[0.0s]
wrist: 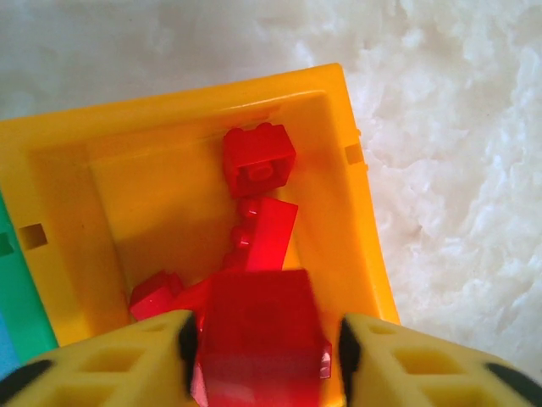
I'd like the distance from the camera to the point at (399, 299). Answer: 23.2 centimeters
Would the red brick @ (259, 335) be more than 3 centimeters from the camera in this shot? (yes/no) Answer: yes
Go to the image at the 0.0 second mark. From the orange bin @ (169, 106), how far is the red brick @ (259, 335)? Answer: 7.7 centimeters
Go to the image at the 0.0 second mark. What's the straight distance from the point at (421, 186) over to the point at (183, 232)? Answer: 16.3 centimeters
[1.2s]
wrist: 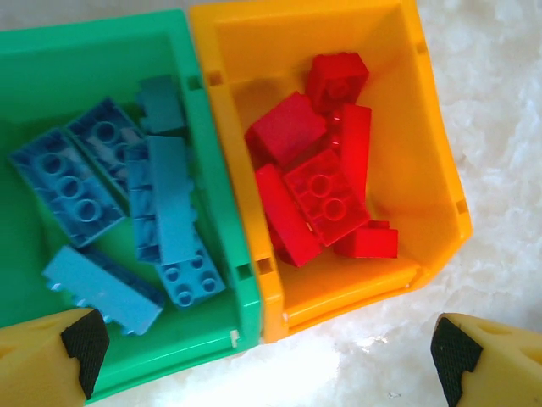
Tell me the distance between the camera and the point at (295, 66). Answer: 23.1 centimeters
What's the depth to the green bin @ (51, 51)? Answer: 14.1 centimeters
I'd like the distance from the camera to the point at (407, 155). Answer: 20.0 centimeters
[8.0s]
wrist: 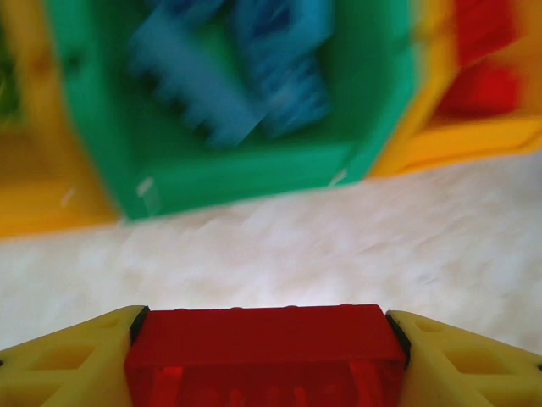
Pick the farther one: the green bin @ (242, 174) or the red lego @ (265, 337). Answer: the green bin
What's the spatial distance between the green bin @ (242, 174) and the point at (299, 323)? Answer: 7.8 centimeters
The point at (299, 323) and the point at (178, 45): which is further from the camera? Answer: the point at (178, 45)
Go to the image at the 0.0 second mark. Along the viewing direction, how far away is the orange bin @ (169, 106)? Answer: 11.1 centimeters
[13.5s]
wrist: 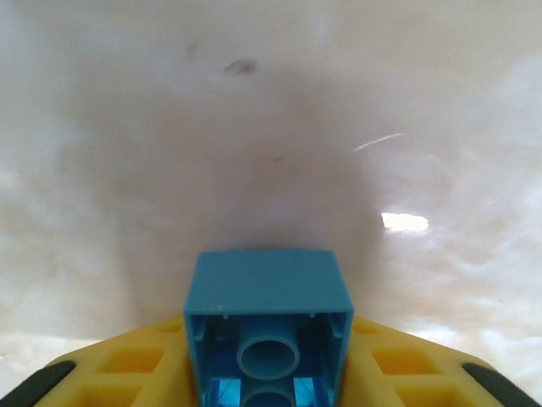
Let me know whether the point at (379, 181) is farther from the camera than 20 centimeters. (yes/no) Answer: no
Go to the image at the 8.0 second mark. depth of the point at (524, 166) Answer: 24.0 centimeters
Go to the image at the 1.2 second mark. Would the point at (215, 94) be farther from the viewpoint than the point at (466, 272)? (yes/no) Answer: no
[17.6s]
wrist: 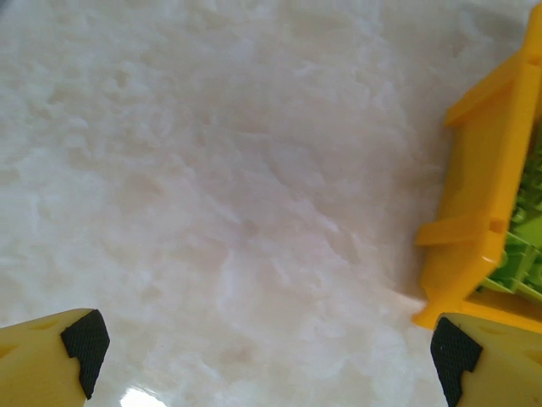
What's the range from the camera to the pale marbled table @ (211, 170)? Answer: 23.5 centimeters
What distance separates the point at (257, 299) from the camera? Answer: 22.0 centimeters
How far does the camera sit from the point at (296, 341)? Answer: 21.5 centimeters
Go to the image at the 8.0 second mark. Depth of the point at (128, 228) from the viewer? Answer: 18.1 centimeters
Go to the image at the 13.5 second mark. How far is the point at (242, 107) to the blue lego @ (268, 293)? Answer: 3.8 centimeters
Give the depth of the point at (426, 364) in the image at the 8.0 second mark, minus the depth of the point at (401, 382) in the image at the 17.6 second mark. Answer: -14.3 centimeters
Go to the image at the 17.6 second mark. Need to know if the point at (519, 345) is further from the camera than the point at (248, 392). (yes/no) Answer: no
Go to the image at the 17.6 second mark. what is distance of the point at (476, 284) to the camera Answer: 15.8 centimeters
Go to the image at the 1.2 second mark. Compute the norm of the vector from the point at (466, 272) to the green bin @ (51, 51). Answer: 31.2 centimeters
